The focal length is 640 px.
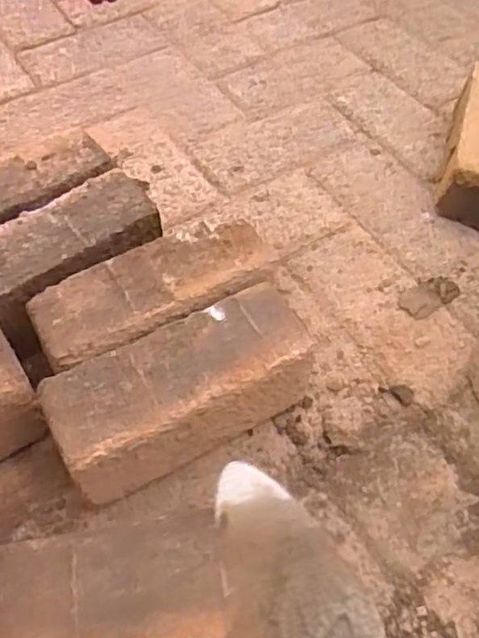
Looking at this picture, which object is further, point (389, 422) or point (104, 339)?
point (389, 422)

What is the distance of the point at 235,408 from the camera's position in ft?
1.691

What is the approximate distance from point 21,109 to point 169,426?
0.577 meters

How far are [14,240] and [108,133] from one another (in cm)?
31.1

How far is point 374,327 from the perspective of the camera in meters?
0.650

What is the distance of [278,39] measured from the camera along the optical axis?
948 millimetres

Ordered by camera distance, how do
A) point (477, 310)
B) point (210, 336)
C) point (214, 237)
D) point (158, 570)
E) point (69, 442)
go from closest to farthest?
point (158, 570), point (69, 442), point (210, 336), point (214, 237), point (477, 310)

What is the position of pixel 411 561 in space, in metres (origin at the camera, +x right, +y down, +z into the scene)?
(0.136, 0.191, 0.527)

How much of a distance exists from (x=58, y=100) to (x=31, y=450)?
515mm

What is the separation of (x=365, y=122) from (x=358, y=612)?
649 millimetres

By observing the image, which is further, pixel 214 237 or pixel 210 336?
pixel 214 237

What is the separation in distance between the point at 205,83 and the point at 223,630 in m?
0.719

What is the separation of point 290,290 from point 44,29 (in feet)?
2.061

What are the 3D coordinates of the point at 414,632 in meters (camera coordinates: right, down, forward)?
(0.129, 0.233, 0.499)

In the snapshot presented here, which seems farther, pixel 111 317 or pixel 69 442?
pixel 111 317

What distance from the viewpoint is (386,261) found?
0.700 metres

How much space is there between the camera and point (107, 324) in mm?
516

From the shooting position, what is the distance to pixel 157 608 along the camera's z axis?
1.307 ft

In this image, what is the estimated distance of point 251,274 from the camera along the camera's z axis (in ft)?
1.809

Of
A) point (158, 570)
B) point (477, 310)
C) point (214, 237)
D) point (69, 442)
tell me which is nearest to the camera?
point (158, 570)

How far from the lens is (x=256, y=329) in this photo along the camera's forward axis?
51.1cm

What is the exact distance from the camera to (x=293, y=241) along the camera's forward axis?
0.714m

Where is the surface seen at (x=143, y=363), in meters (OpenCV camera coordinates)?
(-0.075, 0.034, 0.493)
